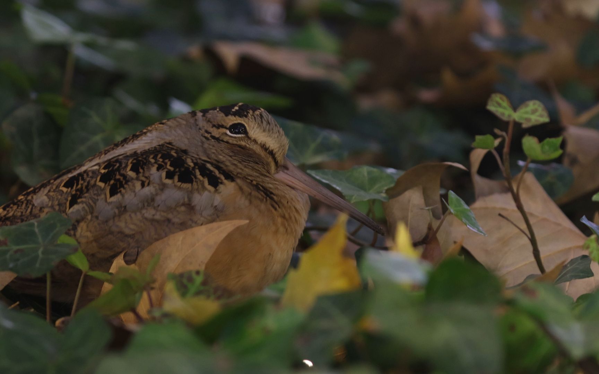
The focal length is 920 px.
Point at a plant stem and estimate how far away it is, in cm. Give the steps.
Location: (517, 197)
Edges: (510, 119), (541, 273)
Span in the image = √((541 − 510)² + (273 − 119)²) = 157 px
Physical span ≈ 8.6 cm
Distance from the camera = focal length × physical span / span in the image = 920 × 8.6 / 157 = 50.4 cm
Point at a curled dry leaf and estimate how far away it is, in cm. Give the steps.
Location: (176, 258)
Edges: (102, 292), (241, 220)
Span in the image = √((241 − 102)² + (292 − 220)²) = 157 px
Physical span ≈ 7.9 cm
Distance from the camera = focal length × physical span / span in the image = 920 × 7.9 / 157 = 46.3 cm
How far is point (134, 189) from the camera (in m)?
0.505
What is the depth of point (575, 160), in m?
0.643
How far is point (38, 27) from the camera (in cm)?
73.3
